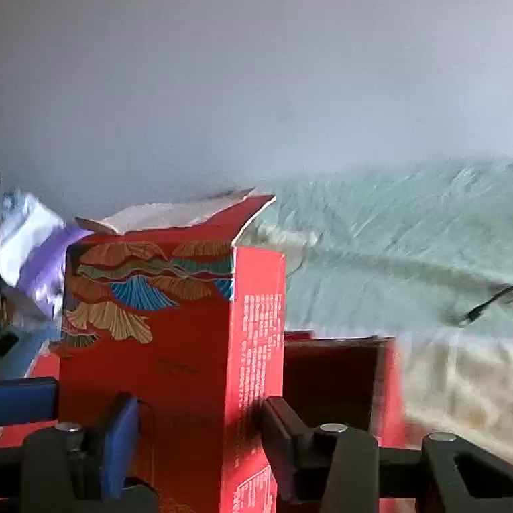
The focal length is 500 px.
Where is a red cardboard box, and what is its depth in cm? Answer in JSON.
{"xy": [173, 316], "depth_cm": 13.8}
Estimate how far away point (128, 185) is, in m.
0.841
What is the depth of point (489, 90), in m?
0.482
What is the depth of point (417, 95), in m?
0.532
